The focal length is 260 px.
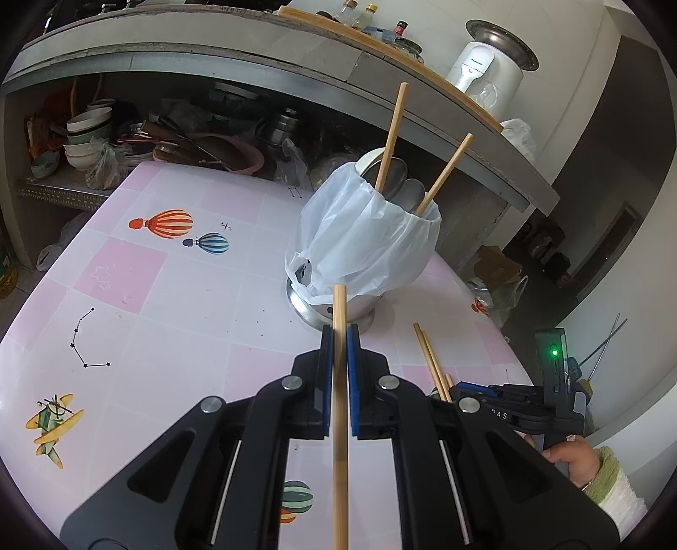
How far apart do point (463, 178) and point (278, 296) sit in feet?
1.721

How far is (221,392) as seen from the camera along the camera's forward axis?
7.50 inches

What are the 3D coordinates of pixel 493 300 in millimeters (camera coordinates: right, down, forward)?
(863, 178, 1275)

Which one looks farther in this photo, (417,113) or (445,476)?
(417,113)

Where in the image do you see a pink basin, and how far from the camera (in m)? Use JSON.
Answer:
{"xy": [237, 156], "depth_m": 0.567}

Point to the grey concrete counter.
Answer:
(237, 50)

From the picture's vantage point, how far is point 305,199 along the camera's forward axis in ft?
1.553

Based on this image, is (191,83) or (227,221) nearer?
(227,221)

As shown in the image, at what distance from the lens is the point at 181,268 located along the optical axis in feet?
0.858

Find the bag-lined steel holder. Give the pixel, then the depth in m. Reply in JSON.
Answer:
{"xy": [363, 245], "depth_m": 0.206}

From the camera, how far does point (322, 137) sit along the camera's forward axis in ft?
2.484

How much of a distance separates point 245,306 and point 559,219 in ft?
16.328

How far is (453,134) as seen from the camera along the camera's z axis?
1.197 ft

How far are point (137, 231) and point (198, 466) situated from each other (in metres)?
0.334

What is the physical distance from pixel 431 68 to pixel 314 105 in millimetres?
470

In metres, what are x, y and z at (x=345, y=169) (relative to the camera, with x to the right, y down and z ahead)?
(0.004, -0.089, 0.220)

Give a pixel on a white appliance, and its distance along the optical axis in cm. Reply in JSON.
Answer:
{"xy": [486, 73], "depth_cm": 50.4}

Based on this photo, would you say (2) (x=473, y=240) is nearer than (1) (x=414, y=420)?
No

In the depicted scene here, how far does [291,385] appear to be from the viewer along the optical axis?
3.04 inches

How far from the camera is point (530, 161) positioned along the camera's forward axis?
0.538 m

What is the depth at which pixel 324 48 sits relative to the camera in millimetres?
256
